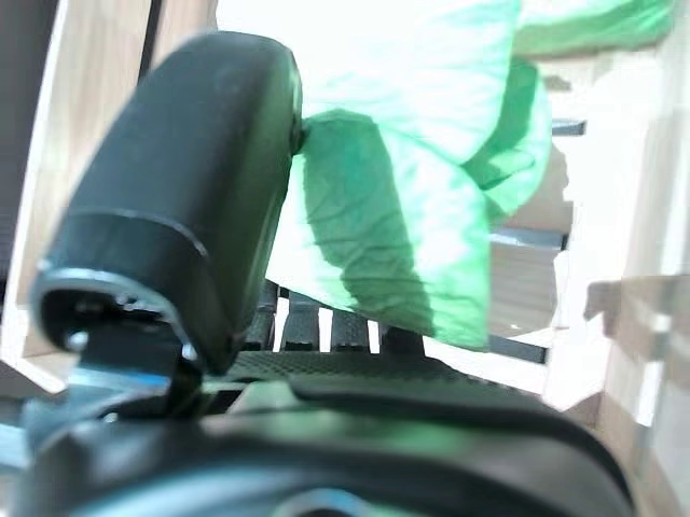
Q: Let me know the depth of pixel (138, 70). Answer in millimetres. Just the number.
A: 201
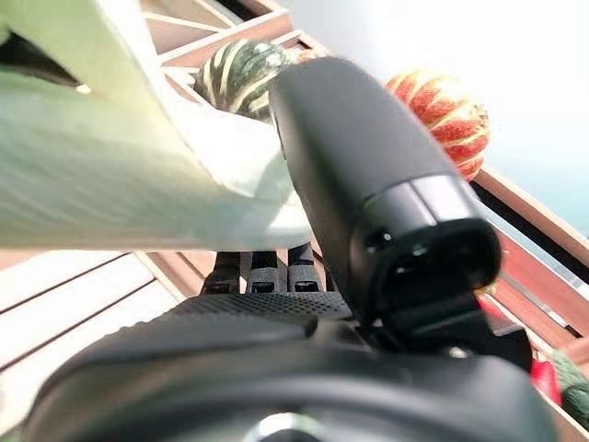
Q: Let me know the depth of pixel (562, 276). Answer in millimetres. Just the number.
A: 426
